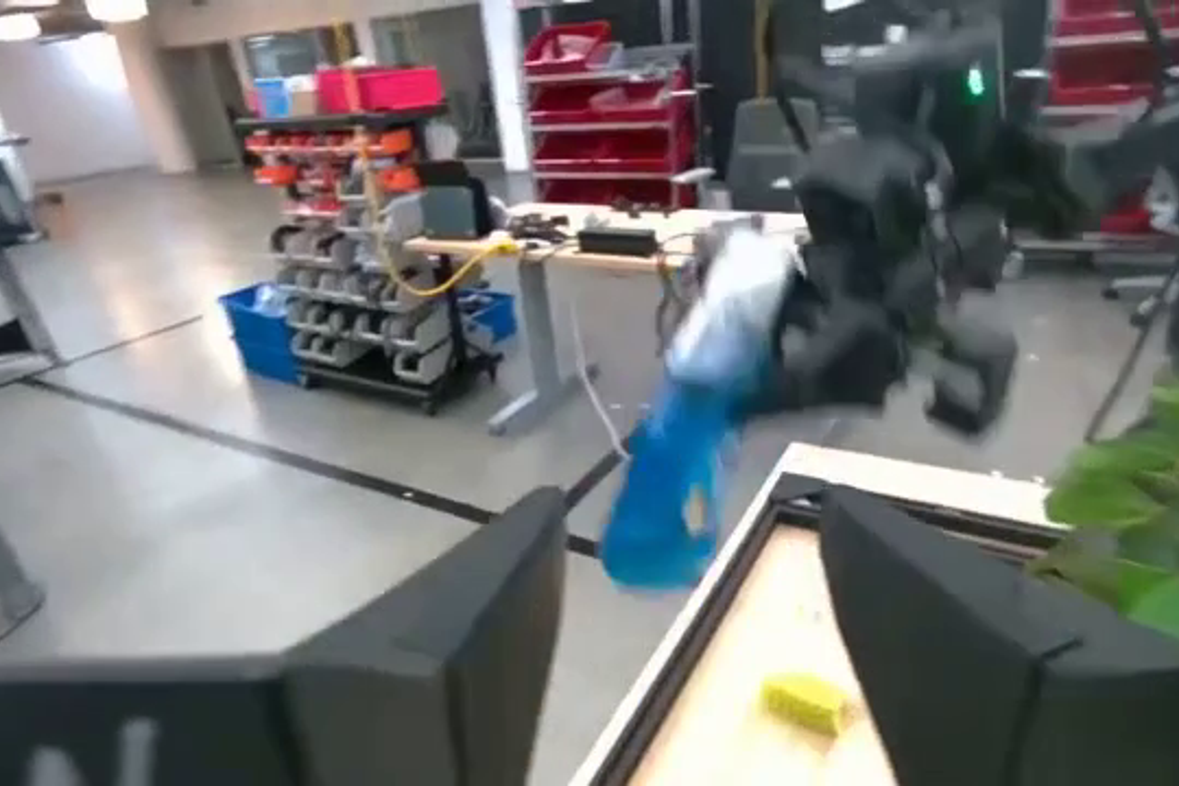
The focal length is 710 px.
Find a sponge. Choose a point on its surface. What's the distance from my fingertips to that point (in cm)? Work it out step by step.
Where the fingertips would meet: pixel (700, 523), depth ≈ 11.0 cm
Sponge: pixel (806, 699), depth ≈ 57.1 cm
Forward = object depth - fingertip depth = 57.1 - 11.0 = 46.1 cm
Right of the fingertips ≈ 13.0 cm
Down from the fingertips ≈ 22.4 cm
Distance = sqrt(forward^2 + right^2 + down^2) = sqrt(46.1^2 + 13.0^2 + 22.4^2) = 52.9 cm
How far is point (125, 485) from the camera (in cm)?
273.2
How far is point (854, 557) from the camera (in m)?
0.093
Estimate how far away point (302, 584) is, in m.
2.148
